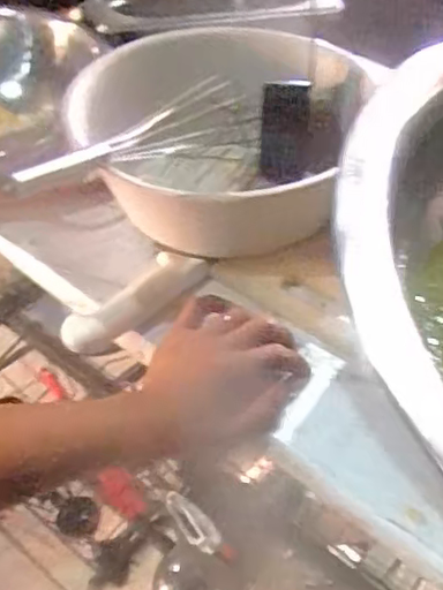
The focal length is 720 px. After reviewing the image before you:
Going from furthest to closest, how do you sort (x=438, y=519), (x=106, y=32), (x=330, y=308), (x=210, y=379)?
1. (x=106, y=32)
2. (x=330, y=308)
3. (x=210, y=379)
4. (x=438, y=519)

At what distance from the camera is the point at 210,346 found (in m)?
0.540

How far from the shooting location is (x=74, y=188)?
2.325 feet

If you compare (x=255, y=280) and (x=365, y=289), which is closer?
(x=365, y=289)

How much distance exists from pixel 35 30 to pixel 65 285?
0.344m

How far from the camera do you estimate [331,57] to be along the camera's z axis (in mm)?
699

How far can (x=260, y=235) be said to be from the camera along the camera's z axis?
2.325ft

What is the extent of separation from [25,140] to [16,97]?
22.6 cm

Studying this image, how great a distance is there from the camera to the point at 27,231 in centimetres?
69.2

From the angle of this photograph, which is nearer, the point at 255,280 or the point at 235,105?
the point at 255,280

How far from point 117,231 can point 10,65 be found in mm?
268

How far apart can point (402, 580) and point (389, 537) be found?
0.424ft

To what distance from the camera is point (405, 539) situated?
0.467m

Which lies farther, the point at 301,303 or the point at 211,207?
the point at 211,207

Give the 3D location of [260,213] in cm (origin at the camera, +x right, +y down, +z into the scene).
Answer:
(3.8, -7.9, 70.6)

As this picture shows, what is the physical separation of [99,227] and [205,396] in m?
0.243

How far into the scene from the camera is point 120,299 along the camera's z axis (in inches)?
24.57

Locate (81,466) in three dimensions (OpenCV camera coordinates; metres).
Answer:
(-0.092, 0.114, 0.483)

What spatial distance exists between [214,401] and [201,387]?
14mm

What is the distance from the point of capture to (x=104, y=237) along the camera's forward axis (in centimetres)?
69.2

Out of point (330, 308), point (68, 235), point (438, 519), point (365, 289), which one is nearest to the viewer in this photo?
point (365, 289)

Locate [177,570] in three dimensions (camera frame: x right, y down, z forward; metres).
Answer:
(-0.054, 0.342, 0.884)

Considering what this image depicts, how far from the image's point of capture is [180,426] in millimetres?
530
